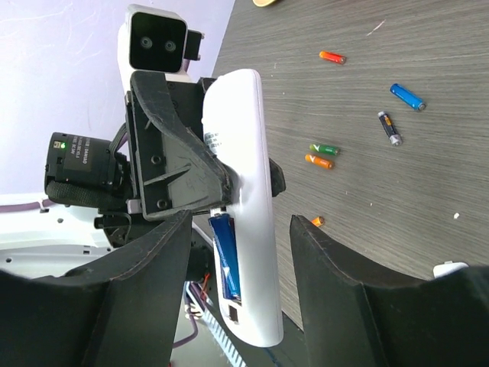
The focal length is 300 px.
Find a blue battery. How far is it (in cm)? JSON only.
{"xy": [409, 99], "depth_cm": 29.4}
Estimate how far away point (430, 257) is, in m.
0.262
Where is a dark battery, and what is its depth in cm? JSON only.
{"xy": [394, 138], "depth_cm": 30.1}
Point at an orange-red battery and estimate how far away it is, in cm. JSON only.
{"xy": [325, 55], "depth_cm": 40.0}
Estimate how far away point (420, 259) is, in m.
0.268
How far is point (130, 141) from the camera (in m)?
0.211
